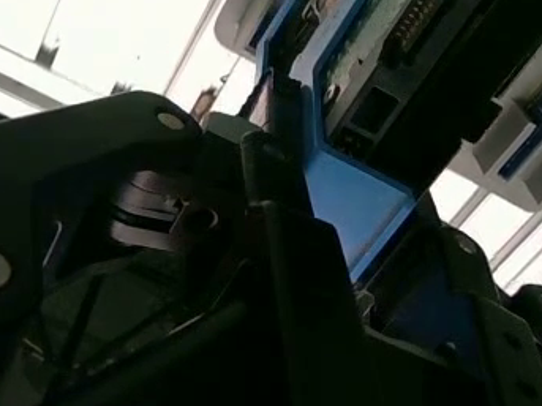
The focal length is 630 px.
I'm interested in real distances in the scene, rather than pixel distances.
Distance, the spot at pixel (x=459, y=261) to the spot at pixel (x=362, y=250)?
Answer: 2.2 cm.
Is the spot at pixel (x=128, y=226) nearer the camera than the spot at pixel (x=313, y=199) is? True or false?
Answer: True.
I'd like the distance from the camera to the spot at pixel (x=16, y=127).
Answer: 9.3 cm.
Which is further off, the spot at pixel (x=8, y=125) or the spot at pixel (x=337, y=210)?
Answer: The spot at pixel (x=337, y=210).
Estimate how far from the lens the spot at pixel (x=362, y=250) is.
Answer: 13.6 cm.
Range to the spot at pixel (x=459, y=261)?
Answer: 12.1 cm.
